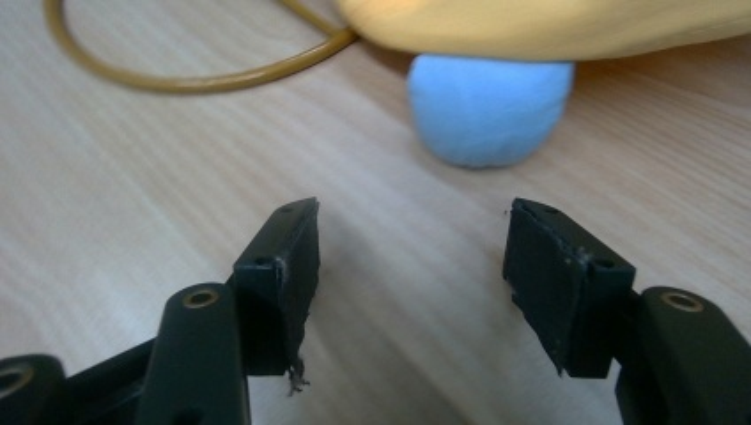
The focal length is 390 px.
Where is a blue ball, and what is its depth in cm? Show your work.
Pixel: (489, 107)
Edge pixels: (411, 109), (558, 117)
Apparent span = sqrt((558 - 411)^2 + (117 - 109)^2) = 147 px
True span ≈ 4.3 cm
Distance from the camera = focal length * true span / apparent span = 390 * 4.3 / 147 = 11.4 cm
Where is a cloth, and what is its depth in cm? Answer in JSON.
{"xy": [548, 27], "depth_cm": 9.9}
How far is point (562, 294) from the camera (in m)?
0.072
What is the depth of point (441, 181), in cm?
12.4
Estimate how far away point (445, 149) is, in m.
0.120
